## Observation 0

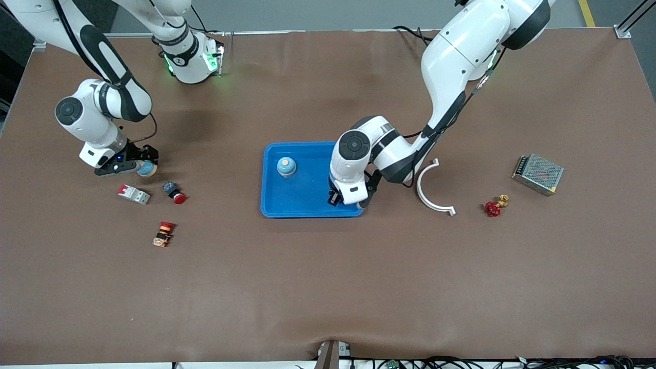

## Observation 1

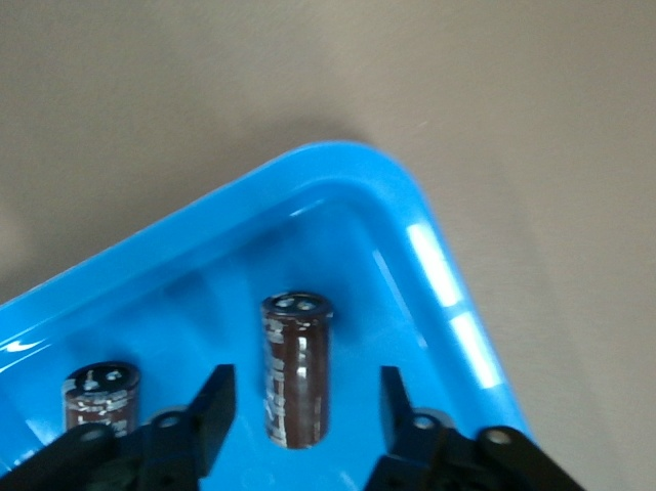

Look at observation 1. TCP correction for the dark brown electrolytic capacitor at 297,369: left by 0.3 cm; up by 1.3 cm
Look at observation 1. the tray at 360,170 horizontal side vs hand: right
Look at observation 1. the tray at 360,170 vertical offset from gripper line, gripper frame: up by 9.2 cm
